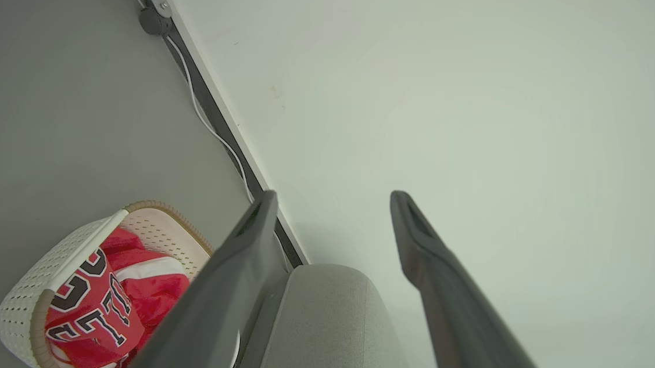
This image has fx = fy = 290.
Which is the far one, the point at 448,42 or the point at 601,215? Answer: the point at 601,215
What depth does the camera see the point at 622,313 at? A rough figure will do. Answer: 85 cm
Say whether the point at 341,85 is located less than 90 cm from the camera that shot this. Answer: yes
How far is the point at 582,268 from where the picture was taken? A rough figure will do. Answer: 76 cm
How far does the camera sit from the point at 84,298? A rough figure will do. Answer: 28 cm
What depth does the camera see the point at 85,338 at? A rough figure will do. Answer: 27 cm
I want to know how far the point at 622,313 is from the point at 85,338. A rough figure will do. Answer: 134 cm
